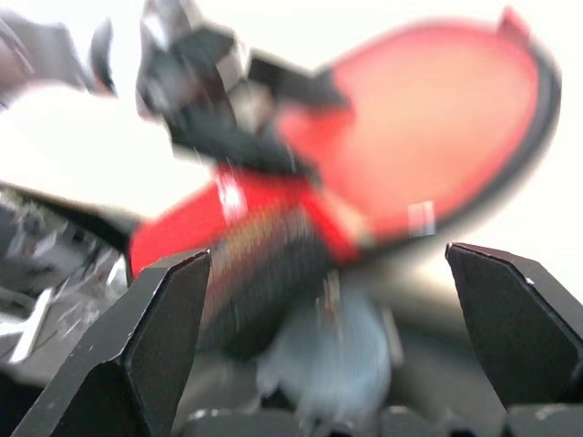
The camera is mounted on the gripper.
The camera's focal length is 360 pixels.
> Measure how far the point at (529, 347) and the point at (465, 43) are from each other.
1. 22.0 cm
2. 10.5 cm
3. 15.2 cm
1
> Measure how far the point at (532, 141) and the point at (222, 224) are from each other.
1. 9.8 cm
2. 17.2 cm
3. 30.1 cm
2
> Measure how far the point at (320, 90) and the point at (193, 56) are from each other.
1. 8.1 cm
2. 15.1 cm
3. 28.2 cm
1
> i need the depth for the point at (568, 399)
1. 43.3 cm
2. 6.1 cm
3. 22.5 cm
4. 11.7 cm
2
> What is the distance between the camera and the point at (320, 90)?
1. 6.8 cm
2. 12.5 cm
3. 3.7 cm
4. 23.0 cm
4
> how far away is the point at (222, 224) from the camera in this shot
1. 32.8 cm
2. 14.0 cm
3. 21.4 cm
3
